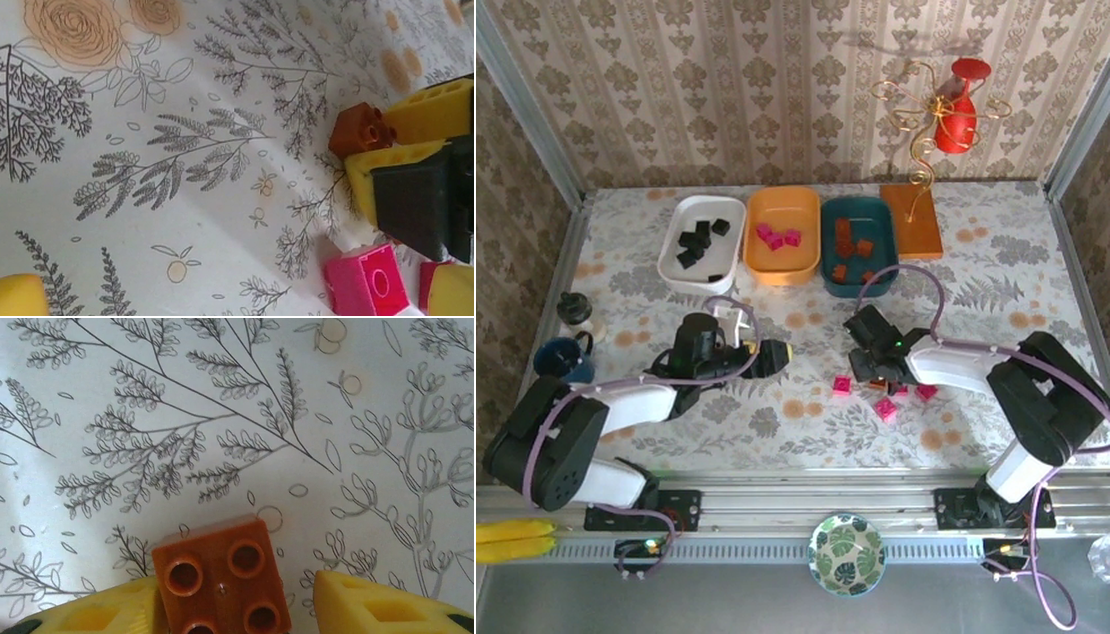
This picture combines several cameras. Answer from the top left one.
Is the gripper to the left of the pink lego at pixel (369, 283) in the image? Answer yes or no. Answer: Yes
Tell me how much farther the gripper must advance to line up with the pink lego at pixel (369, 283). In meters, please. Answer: Around 0.084 m
